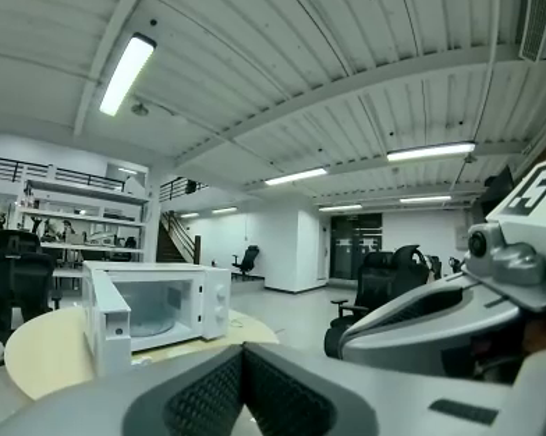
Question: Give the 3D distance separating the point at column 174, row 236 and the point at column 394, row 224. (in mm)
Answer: Just about 6280 mm.

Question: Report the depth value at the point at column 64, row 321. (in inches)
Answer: Somewhere near 20 in.

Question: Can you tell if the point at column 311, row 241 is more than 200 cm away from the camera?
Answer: Yes.

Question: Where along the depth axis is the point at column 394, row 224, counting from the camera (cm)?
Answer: Maybe 567 cm.

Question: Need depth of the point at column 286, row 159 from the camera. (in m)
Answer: The camera is 4.26 m from the point at column 286, row 159.

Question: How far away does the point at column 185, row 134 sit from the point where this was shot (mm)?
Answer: It's roughly 3191 mm from the lens.

